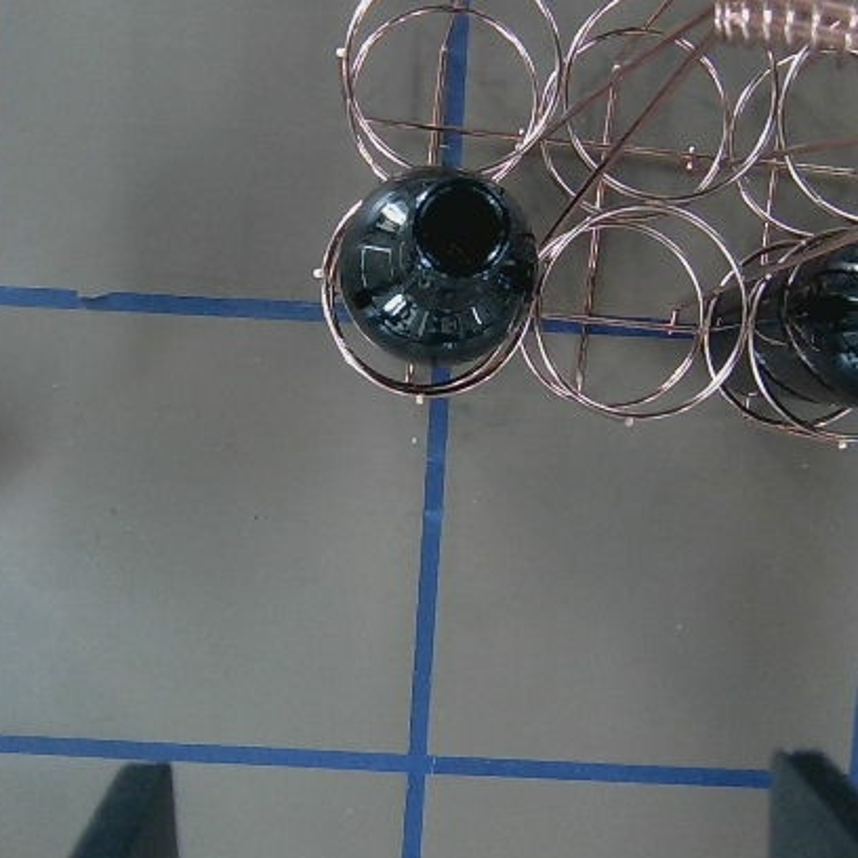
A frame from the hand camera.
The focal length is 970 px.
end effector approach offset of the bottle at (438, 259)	0.098 m
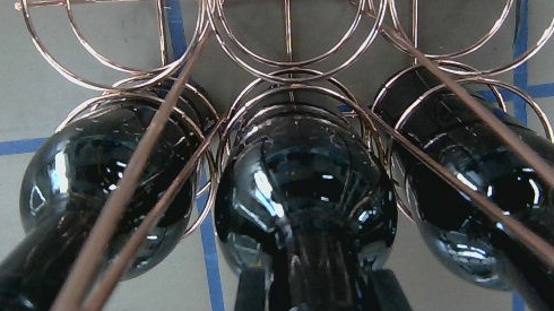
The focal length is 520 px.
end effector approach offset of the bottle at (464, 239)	0.039 m
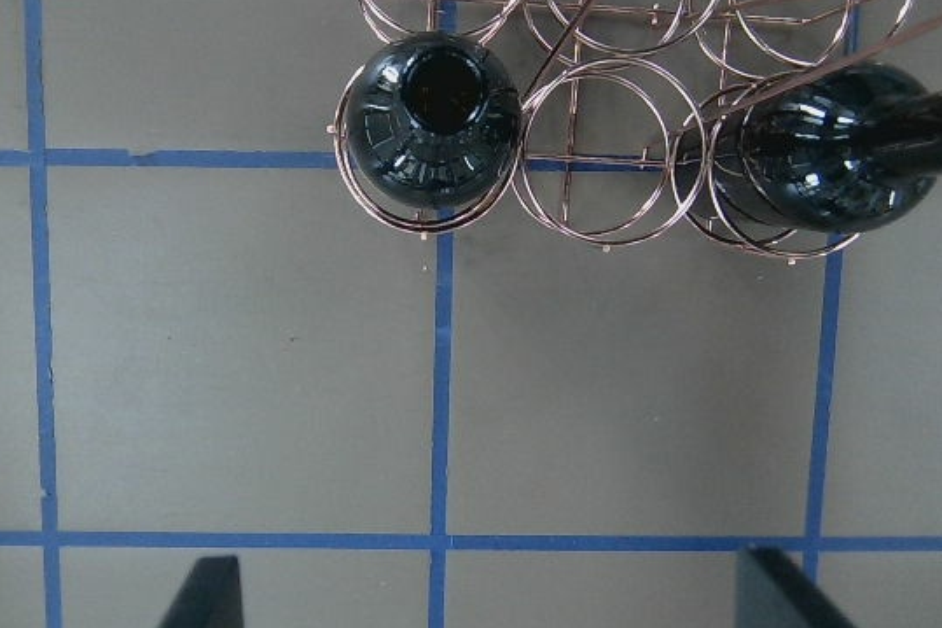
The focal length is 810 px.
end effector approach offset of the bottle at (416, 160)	0.160 m
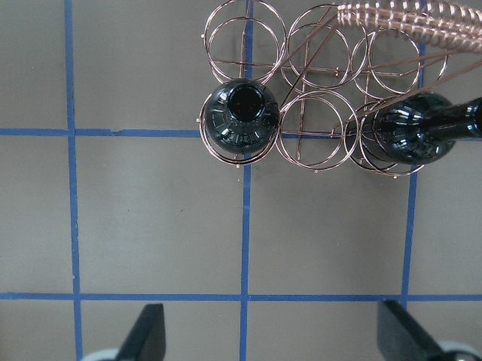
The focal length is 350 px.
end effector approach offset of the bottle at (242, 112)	0.080 m
